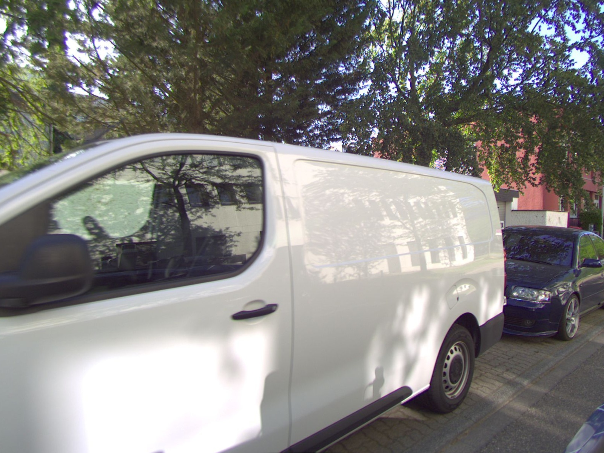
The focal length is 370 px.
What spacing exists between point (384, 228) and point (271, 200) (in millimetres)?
788

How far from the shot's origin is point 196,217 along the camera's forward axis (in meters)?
1.57

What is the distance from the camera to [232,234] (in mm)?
1642

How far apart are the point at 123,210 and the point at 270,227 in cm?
64

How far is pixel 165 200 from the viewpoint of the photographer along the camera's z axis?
1.54 meters

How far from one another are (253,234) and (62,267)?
1.70 meters

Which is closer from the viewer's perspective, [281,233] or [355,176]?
[281,233]

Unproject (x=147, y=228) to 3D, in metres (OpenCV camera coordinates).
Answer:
(-0.64, 0.01, 1.57)

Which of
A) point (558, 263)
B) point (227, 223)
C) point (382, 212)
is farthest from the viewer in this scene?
point (558, 263)

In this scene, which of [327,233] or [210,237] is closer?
[210,237]

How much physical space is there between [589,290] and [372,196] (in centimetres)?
469

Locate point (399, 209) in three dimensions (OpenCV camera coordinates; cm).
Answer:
(66, -11, 252)

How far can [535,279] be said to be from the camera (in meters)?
4.69

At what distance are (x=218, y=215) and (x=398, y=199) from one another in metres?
1.32

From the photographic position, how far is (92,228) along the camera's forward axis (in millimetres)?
1529

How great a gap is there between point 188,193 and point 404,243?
58.4 inches

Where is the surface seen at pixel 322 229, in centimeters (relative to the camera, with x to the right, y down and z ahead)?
(11, 2, 204)

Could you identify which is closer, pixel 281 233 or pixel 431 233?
pixel 281 233

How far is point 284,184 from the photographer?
5.72 ft

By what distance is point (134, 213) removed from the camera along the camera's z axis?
149 cm

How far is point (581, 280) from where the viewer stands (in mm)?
5040

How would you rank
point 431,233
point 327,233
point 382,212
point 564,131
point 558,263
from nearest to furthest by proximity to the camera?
point 327,233 < point 382,212 < point 431,233 < point 558,263 < point 564,131

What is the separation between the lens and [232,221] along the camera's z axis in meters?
1.60
